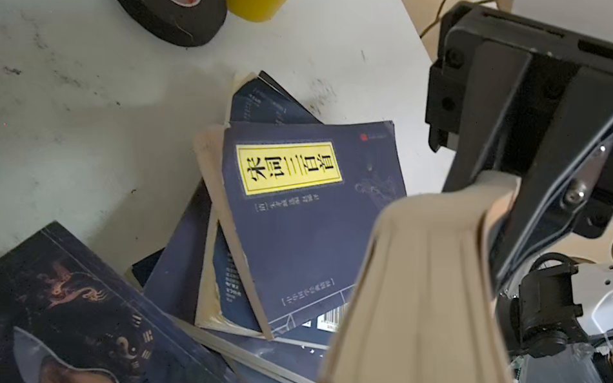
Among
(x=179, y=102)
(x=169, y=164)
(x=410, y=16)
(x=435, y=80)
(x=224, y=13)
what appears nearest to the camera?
(x=435, y=80)

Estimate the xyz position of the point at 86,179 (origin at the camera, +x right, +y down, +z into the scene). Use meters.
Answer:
(-0.136, -0.003, 0.327)

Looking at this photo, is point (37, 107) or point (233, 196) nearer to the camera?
point (233, 196)

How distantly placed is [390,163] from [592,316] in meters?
0.267

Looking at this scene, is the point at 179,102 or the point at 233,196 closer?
the point at 233,196

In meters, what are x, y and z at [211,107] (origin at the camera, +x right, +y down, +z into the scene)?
(-0.073, -0.062, 0.408)

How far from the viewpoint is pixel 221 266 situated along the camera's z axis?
28.8 cm

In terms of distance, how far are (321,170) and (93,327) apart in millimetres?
179

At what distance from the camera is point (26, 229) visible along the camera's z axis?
297mm

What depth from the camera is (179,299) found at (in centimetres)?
27.8

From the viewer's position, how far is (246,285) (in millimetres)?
287

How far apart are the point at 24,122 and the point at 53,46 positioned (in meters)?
0.058

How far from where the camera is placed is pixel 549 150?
12.7 cm

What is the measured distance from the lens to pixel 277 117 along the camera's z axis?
0.368 meters

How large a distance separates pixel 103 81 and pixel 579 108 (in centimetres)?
32.4

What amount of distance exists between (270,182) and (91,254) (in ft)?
0.367

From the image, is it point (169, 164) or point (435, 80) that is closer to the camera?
point (435, 80)

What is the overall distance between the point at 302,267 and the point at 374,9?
43.7 centimetres

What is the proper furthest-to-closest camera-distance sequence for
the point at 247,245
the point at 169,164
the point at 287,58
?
the point at 287,58, the point at 169,164, the point at 247,245

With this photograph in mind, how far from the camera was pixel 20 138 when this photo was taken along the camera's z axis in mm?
316

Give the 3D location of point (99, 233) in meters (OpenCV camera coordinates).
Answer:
(-0.128, 0.029, 0.317)

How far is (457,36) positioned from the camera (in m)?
0.168

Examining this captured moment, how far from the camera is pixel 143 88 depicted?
1.236ft
